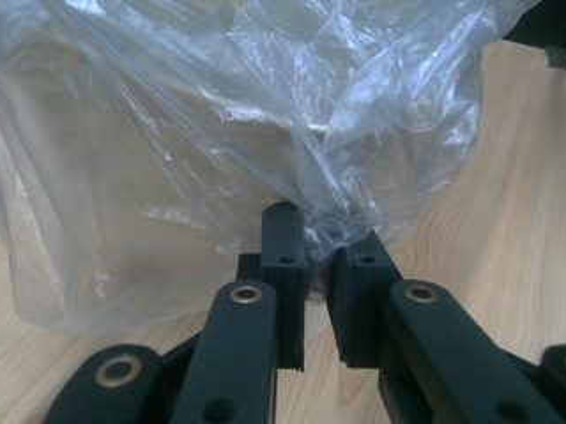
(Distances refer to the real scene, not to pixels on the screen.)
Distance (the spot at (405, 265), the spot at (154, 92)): 18.9 centimeters
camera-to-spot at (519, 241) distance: 25.4 centimeters
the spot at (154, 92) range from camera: 9.0 centimeters
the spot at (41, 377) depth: 18.2 centimeters
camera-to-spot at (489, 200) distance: 27.6 centimeters
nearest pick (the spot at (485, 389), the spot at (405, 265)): The spot at (485, 389)
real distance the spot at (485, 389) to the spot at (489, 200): 26.0 centimeters
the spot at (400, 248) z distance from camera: 24.3 centimeters
